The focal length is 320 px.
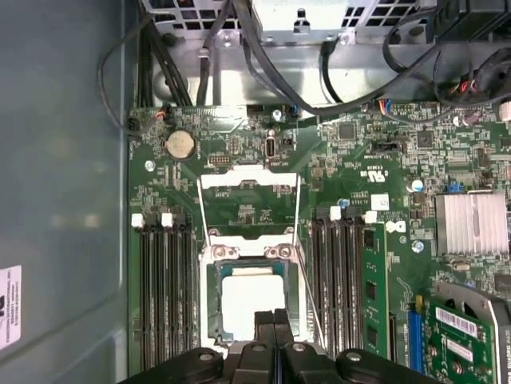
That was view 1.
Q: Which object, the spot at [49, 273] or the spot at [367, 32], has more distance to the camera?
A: the spot at [367, 32]
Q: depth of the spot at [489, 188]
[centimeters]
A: 22.9 cm
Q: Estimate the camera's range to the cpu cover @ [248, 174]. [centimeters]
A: 23.2 cm
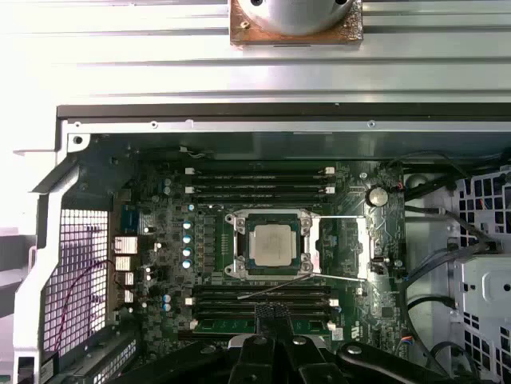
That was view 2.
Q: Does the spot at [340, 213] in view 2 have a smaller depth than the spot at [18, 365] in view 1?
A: no
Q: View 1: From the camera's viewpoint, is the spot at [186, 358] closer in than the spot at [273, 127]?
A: yes
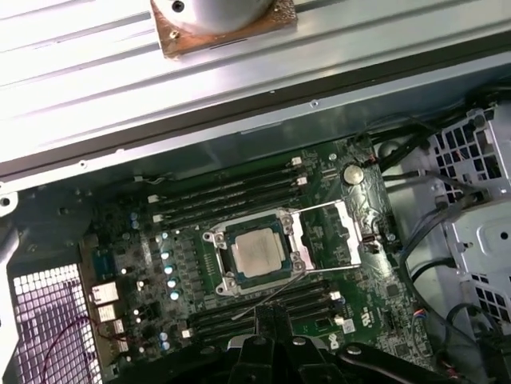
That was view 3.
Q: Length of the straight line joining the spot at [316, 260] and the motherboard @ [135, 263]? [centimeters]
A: 18.4 cm
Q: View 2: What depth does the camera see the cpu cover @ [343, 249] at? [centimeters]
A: 33.7 cm
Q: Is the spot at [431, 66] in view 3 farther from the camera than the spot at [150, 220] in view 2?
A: no
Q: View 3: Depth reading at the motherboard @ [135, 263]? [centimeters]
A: 32.5 cm
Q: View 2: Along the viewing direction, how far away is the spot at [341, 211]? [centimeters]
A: 33.9 cm
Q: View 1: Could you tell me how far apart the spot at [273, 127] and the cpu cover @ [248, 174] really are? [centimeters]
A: 4.0 cm
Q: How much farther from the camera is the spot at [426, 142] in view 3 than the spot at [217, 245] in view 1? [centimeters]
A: 11.3 cm
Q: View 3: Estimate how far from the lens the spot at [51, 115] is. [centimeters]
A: 36.3 cm
